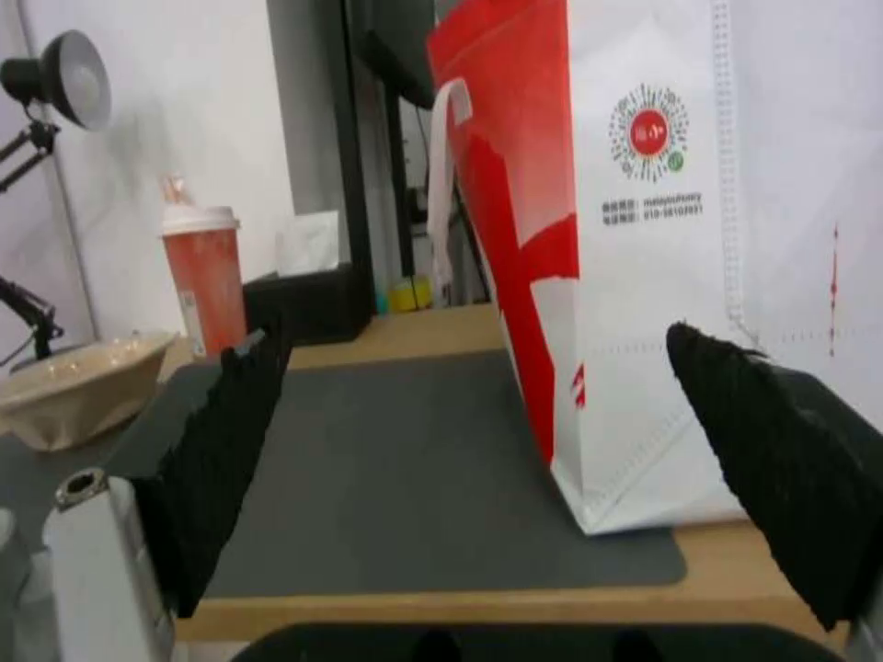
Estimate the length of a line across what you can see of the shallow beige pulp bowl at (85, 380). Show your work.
True span ≈ 12.0 cm
Opposite edges: (75, 348), (103, 432)
Span in pixels = √((103 - 75)² + (432 - 348)²) = 89 px
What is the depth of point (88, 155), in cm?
98.7
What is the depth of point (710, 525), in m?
0.308
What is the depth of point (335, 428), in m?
0.496
